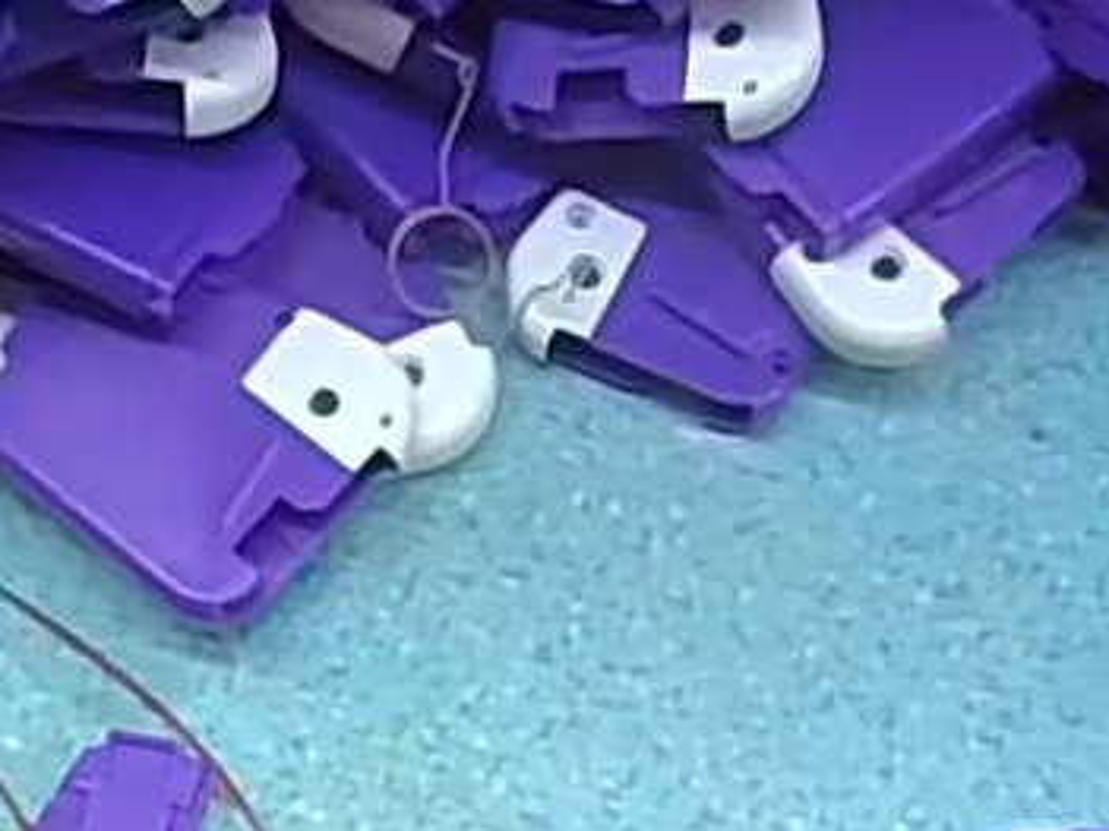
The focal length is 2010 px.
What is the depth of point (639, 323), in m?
0.336
